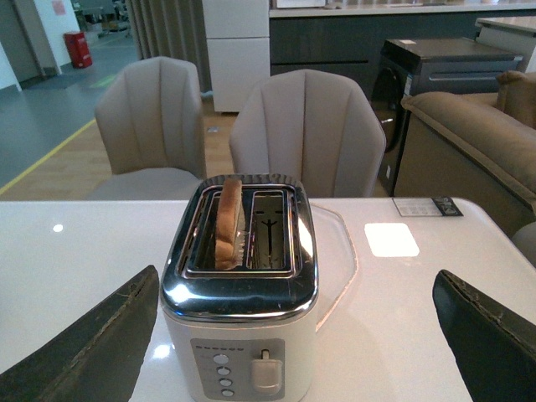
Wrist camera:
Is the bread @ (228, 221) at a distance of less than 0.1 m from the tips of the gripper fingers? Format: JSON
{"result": false}
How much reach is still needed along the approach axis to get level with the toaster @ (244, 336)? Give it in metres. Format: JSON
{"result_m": 0.114}
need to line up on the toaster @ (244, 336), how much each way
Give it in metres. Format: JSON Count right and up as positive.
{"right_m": -0.029, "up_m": -0.170}
